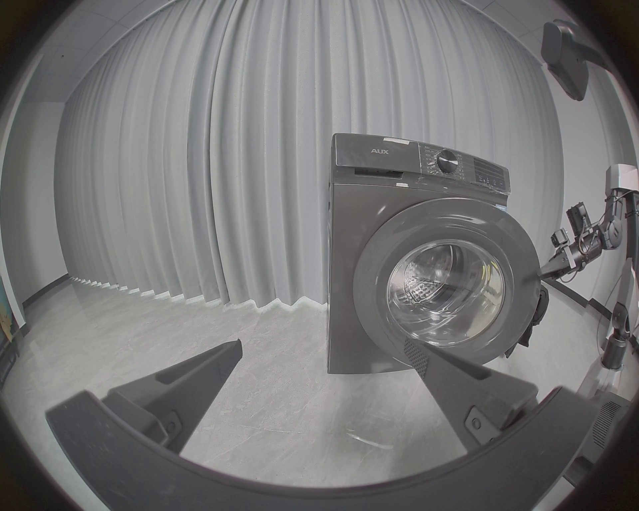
* **farther one between the surface at (308, 283) and the surface at (361, 190):** surface at (308, 283)
* **farther one between the surface at (288, 374) and the surface at (294, 252):** surface at (294, 252)
* **farther one between the surface at (262, 286) and the surface at (228, 197):** surface at (262, 286)
* **the surface at (434, 170) range from camera (millimeters):** 355
* **the surface at (308, 283) to the surface at (294, 252) straight line (millimeters):** 215
